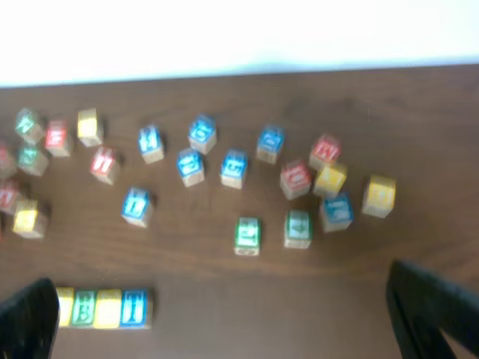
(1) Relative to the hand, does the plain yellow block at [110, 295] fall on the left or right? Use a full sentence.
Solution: Relative to the end effector, the plain yellow block at [110, 295] falls on the left.
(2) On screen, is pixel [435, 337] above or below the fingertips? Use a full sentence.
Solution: In the picture, pixel [435, 337] is below the fingertips.
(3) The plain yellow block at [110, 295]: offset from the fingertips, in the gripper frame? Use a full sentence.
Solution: Go 0.124 m to the left, 0.217 m down and 0.220 m forward.
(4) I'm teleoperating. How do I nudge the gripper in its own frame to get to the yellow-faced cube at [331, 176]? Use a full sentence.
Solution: Move 0.154 m to the right, 0.103 m down and 0.317 m forward.
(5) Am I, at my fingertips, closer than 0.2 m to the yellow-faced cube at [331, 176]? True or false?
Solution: false
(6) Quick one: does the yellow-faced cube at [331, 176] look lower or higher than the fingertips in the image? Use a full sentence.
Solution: In the image, the yellow-faced cube at [331, 176] appears higher than the fingertips.
